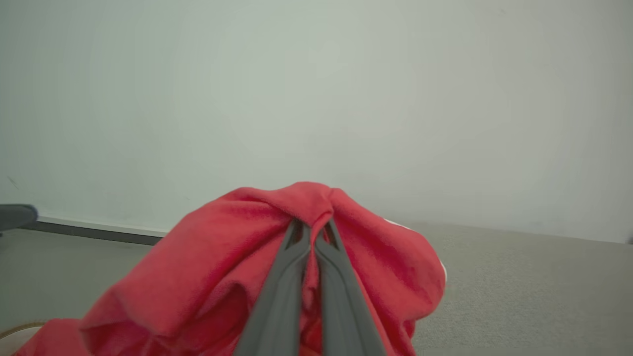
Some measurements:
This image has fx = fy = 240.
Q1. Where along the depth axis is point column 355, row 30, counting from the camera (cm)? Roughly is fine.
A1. 58 cm.

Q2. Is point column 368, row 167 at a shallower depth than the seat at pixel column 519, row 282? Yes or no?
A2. No.

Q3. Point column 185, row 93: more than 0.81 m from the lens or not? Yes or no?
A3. No.

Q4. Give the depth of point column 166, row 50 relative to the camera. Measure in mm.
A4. 581 mm.

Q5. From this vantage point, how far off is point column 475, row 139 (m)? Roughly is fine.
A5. 0.70 m.

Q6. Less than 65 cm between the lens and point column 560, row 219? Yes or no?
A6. No.

